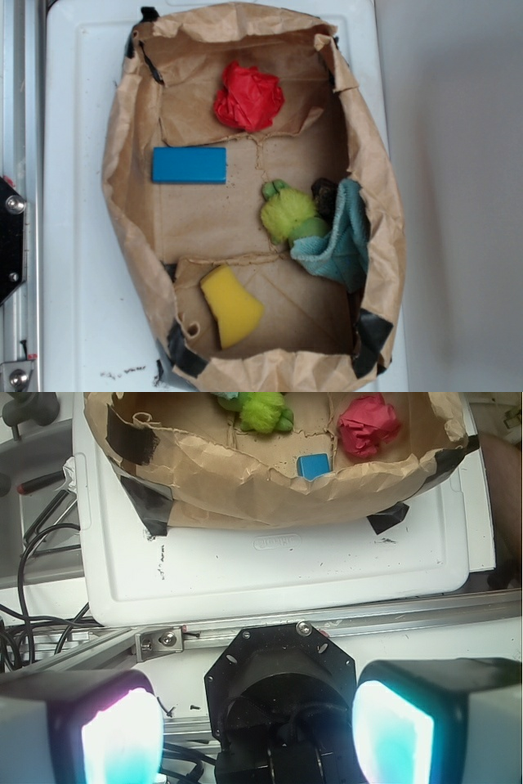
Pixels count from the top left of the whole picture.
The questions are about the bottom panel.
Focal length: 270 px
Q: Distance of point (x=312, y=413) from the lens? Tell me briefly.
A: Point (x=312, y=413) has a depth from the camera of 27.4 cm.
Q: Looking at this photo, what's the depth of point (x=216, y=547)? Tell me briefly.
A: From the lens, point (x=216, y=547) is about 28.7 cm away.
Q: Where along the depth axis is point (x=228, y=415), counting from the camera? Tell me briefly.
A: The camera's distance to point (x=228, y=415) comes out to 27.4 cm.
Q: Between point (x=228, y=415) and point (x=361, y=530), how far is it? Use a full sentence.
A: A string stretched from point (x=361, y=530) to point (x=228, y=415) would measure 18.5 cm.
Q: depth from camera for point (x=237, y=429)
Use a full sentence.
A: In this image, the depth of point (x=237, y=429) is roughly 27.4 cm.
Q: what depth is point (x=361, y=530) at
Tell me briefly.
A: Looking through the camera, point (x=361, y=530) is about 28.4 cm away.
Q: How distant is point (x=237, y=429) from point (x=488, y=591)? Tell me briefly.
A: Straight-line distance, point (x=488, y=591) to point (x=237, y=429): 33.0 cm.
